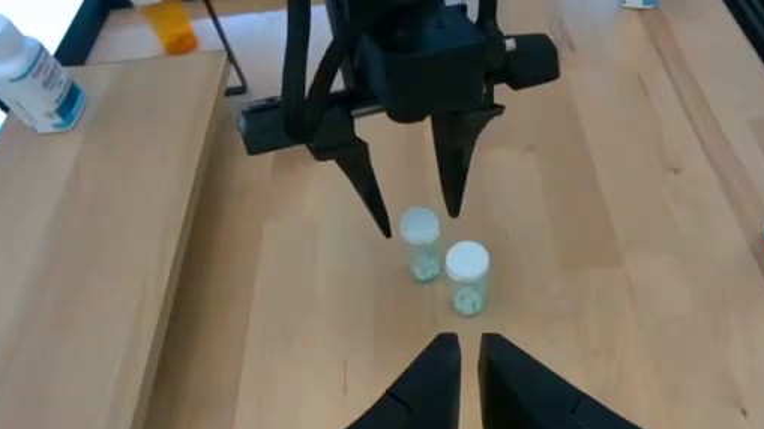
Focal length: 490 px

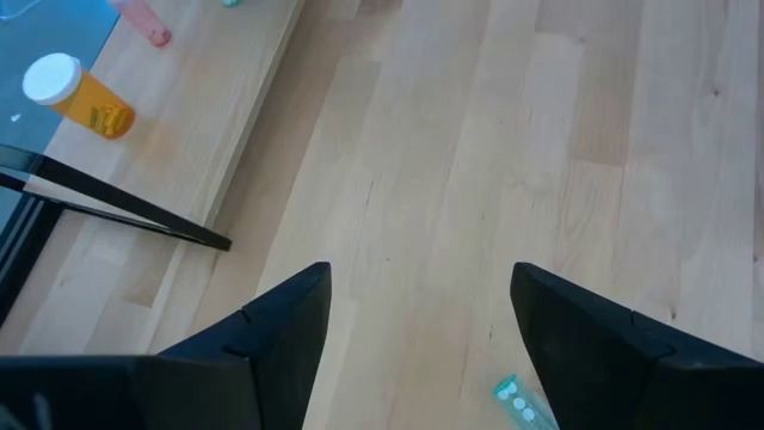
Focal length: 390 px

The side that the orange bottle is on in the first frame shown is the left.
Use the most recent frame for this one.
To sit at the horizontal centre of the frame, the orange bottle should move right.
